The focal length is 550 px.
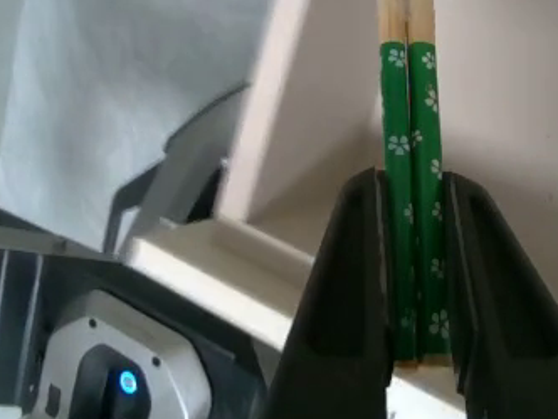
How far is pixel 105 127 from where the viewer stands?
1075 mm

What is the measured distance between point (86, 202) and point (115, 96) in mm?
232

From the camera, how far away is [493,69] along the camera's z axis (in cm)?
35.6

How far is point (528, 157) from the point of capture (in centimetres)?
35.6

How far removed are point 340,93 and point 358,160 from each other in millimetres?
81

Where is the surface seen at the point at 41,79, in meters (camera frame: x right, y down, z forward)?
(-0.445, -0.248, 1.135)

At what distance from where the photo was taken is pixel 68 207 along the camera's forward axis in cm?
118.2

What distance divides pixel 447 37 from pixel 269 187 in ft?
0.559

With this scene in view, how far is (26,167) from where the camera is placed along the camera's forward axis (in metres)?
1.218

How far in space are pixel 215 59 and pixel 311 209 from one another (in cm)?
61.0

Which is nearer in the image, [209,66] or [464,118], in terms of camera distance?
[464,118]

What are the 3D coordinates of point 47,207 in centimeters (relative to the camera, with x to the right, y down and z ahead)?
(-46.1, -0.4, 121.4)

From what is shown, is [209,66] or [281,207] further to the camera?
[209,66]

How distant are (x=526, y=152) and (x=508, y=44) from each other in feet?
0.242

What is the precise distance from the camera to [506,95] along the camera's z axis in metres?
0.355

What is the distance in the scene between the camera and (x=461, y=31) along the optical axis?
36.2 centimetres

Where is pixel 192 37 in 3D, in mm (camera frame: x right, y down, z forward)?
(-136, -280, 930)

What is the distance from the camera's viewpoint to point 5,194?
1273 millimetres

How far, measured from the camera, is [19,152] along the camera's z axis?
3.993 feet

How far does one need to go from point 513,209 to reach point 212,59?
65.4cm
